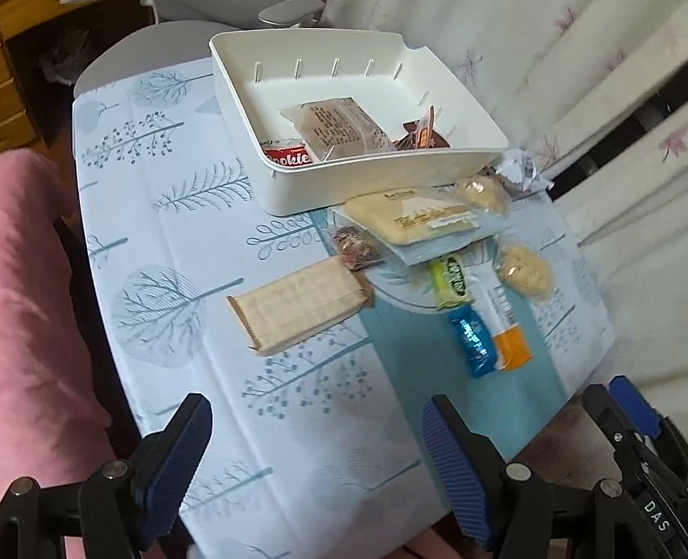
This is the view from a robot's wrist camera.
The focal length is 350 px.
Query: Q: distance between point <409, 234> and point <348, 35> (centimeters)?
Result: 32.1 centimeters
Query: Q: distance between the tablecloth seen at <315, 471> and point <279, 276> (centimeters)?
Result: 17.7 centimeters
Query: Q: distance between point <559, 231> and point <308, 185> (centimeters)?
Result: 43.1 centimeters
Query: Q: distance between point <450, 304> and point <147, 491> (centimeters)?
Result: 33.1 centimeters
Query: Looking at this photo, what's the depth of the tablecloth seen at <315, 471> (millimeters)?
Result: 263 millimeters
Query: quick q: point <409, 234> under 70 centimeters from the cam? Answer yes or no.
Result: yes
